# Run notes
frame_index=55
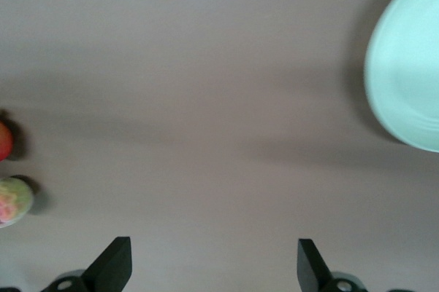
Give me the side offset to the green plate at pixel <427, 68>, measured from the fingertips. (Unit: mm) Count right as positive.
232
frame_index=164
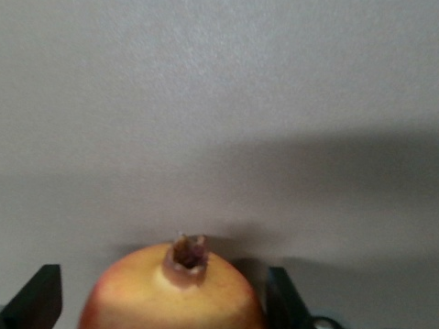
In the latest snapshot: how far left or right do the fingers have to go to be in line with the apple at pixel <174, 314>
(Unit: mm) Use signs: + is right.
5
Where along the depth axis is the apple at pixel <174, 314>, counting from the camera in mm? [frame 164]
118
